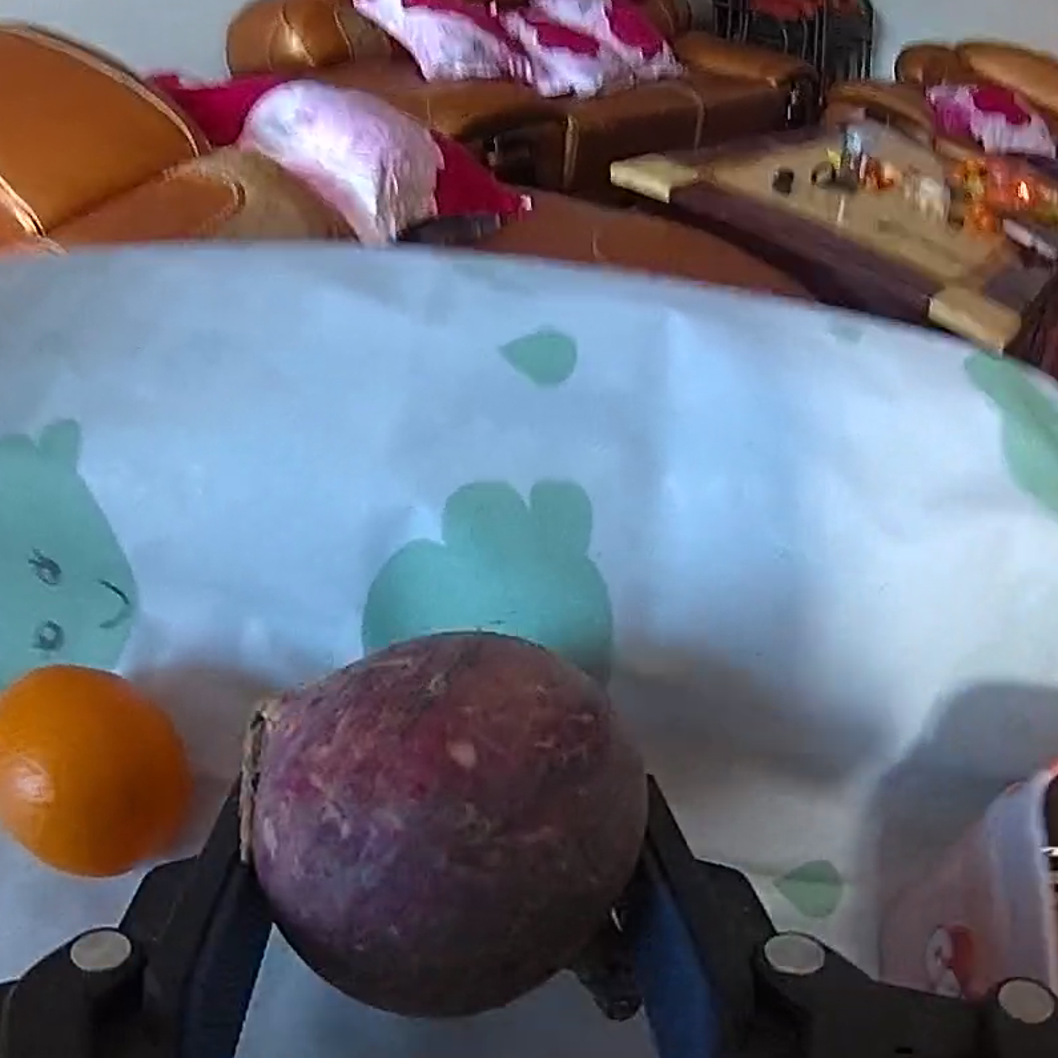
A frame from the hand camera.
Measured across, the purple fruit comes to 4.5 cm.
